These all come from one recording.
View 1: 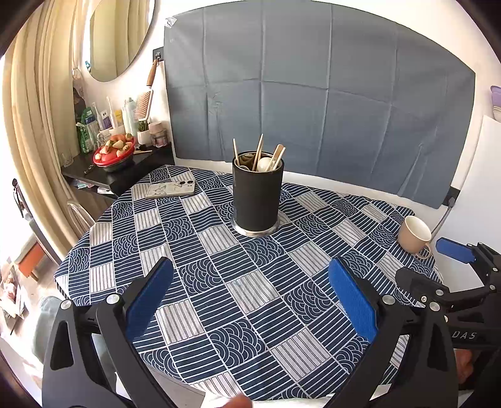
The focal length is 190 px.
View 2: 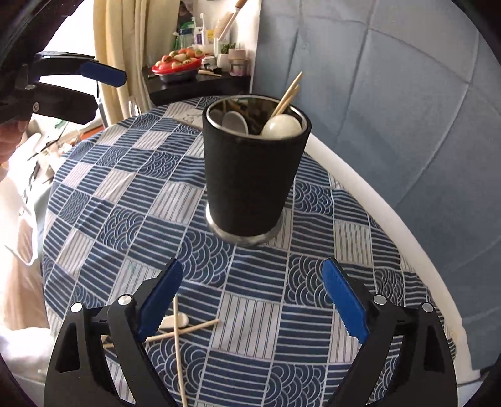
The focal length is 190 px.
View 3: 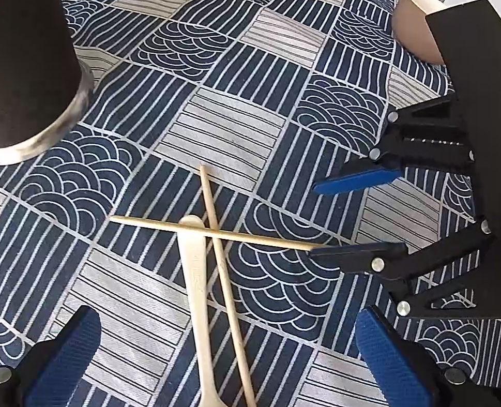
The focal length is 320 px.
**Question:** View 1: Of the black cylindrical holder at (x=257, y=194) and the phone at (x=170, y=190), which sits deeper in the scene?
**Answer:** phone

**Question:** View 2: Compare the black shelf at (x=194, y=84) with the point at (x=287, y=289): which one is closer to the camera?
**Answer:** point at (x=287, y=289)

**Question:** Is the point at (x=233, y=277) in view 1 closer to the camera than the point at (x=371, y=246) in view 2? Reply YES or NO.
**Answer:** NO.

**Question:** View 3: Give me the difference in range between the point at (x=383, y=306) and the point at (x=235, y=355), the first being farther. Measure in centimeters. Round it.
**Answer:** 3

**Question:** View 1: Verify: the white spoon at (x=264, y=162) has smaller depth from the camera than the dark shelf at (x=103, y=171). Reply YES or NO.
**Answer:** YES.

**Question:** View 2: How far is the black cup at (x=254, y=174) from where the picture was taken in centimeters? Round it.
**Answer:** 17

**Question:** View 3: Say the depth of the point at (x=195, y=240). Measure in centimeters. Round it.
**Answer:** 19

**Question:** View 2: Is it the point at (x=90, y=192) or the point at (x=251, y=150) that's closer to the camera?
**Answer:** point at (x=251, y=150)

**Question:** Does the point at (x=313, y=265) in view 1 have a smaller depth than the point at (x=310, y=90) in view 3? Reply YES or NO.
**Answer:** NO.

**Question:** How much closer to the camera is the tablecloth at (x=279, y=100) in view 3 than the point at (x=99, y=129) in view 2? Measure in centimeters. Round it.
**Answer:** 101

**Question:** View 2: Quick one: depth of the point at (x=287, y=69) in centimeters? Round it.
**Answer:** 41

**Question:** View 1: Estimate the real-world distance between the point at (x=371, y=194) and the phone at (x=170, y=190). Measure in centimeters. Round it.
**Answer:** 68

